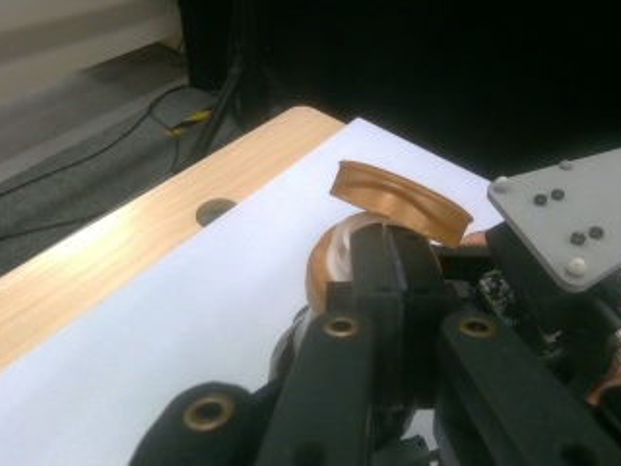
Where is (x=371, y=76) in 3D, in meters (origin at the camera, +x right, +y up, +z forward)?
(0.158, 0.399, 1.067)

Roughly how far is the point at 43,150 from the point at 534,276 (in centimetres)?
172.7

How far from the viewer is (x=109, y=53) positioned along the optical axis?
149.6cm

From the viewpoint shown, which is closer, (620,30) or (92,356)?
(92,356)

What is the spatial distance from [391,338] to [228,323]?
1.009 ft

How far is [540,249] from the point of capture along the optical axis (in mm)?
133

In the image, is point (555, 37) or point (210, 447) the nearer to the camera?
point (210, 447)

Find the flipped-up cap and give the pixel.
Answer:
[400,199]

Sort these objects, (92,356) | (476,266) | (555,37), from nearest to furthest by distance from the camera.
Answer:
1. (476,266)
2. (92,356)
3. (555,37)

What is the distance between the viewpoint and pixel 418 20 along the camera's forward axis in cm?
89.8

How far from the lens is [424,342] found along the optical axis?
0.078 metres

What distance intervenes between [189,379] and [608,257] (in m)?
0.298

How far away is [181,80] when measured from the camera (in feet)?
6.238

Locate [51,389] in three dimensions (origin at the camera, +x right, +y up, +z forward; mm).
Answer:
(-189, -114, 322)

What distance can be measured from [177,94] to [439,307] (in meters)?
1.940

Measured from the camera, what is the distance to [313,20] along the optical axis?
1.121 m

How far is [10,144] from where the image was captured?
5.007ft

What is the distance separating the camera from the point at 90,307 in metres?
0.391
